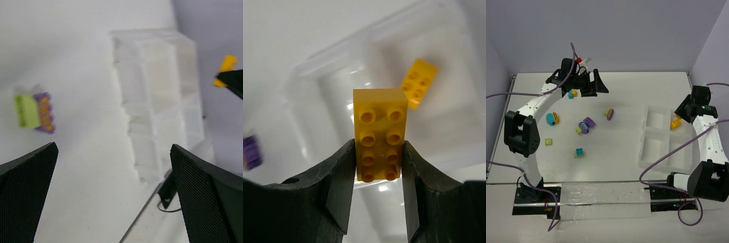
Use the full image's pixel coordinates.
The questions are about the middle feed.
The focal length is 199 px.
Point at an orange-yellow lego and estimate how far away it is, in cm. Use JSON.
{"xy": [380, 134], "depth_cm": 11.9}
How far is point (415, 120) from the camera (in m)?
0.30
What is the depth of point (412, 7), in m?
0.27
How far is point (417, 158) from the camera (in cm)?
10.5
